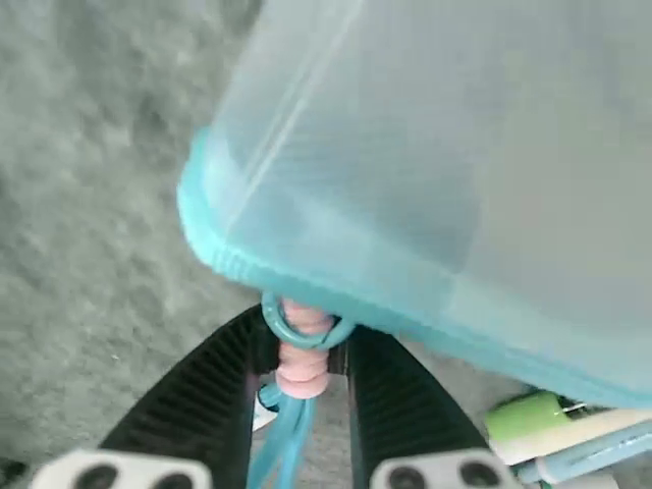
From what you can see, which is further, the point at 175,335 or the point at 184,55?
the point at 175,335

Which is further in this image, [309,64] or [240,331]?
[240,331]

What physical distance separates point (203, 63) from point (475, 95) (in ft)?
0.163

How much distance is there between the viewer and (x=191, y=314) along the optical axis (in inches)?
5.15

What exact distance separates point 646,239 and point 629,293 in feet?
0.059

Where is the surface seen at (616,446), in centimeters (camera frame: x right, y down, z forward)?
(9.7, 6.8, 15.2)

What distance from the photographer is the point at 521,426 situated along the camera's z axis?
0.152 metres

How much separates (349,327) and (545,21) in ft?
0.253

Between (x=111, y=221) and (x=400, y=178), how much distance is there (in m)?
0.068

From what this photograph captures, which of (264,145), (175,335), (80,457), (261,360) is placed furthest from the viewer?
(175,335)

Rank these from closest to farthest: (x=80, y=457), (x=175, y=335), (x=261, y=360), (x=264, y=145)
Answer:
(x=80, y=457)
(x=264, y=145)
(x=261, y=360)
(x=175, y=335)

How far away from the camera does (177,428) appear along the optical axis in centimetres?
8.5

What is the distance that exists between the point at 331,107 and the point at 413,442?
64 millimetres

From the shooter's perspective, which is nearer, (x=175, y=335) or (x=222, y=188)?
(x=222, y=188)

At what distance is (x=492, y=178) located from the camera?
0.096 meters

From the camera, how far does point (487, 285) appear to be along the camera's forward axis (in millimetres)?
117

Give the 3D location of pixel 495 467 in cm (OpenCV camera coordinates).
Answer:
(2.8, 3.6, 7.4)

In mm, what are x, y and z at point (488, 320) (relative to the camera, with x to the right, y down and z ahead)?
(45, 22, 125)

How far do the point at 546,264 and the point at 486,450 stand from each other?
51 millimetres

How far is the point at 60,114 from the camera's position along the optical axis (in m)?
0.091

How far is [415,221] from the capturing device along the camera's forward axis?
0.344 feet

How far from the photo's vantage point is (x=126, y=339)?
0.140 meters

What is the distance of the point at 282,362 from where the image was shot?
12.2cm
